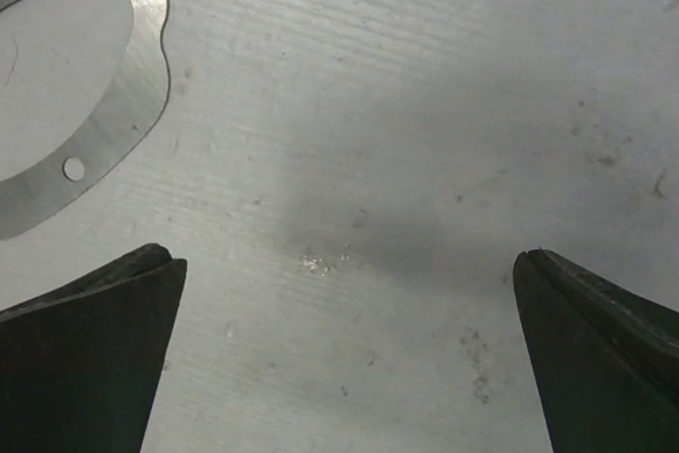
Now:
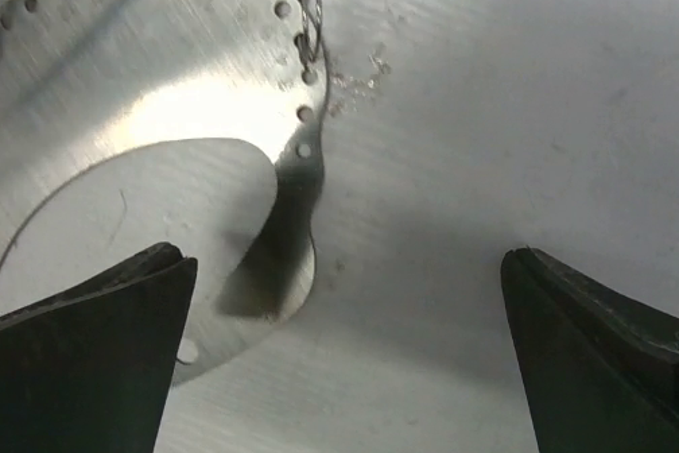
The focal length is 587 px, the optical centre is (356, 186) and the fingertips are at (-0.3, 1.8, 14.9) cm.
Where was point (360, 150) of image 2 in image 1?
out of view
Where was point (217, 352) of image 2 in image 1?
[98, 165]
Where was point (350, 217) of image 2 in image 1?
[191, 32]
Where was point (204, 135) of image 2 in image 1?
out of view
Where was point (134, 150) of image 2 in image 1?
[17, 0]
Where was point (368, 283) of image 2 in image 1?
[211, 86]
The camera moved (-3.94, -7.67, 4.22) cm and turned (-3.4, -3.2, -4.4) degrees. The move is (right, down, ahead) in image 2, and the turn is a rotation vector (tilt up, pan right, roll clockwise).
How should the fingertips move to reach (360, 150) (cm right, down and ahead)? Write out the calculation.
Match in image 1: out of view, so can't triangulate
Depth by eye ≈ 15.2 cm
Right of the camera = (x − centre x) × depth ÷ focal length = (360 − 356) × 15.2 ÷ 587 = 0.1 cm
Down from the camera = (y − centre y) × depth ÷ focal length = (150 − 186) × 15.2 ÷ 587 = -0.9 cm
From the fingertips = (right, down, depth) − fingertips = (0.1, -0.9, 15.2) − (-0.3, 1.8, 14.9) = (0.4, -2.7, 0.3) cm
Between the fingers? no
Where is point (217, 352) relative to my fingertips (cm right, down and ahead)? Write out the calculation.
Match in image 1: (98, 165)
Lens distortion: small
Corrected for the turn = (98, 165) rotated by (3.4, 3.2, 4.4) degrees = (139, 113)
Parallax in y = 113 − 352 = -239 px
Pixels from centre = 113 − 186 = -73 px
Depth = (focal length × move down − pixels from centre × move ahead) ÷ parallax = (587 × (-7.67) − (-73) × 4.22) ÷ (-239) = (-4502.29 − (-308.06)) ÷ (-239) = -4194.23 ÷ (-239) = 17.5 cm
Right of the camera = (x − centre x) × depth ÷ focal length = (217 − 356) × 17.5 ÷ 587 = -4.1 cm
Down from the camera = (y − centre y) × depth ÷ focal length = (352 − 186) × 17.5 ÷ 587 = 4.9 cm
From the fingertips = (right, down, depth) − fingertips = (-4.1, 4.9, 17.5) − (-0.3, 1.8, 14.9) = (-3.8, 3.1, 2.6) cm
Between the fingers? no
